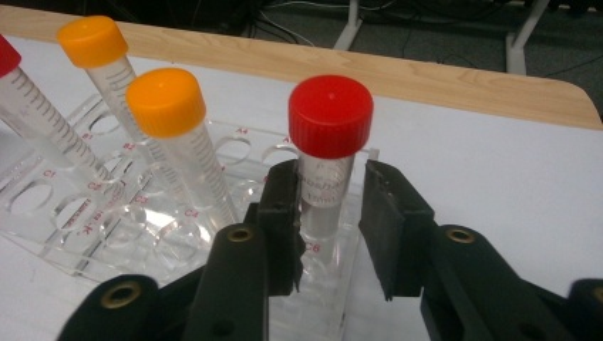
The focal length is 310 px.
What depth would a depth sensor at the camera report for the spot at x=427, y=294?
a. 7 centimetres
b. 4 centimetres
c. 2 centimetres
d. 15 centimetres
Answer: a
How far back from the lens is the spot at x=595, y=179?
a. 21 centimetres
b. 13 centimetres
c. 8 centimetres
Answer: a
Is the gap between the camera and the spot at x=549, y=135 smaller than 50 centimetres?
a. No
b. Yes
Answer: b
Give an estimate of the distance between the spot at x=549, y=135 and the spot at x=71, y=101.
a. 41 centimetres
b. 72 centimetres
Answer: a
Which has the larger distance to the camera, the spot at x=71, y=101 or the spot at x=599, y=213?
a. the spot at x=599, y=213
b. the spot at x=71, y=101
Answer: b
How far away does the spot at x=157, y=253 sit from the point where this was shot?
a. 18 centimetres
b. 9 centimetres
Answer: a
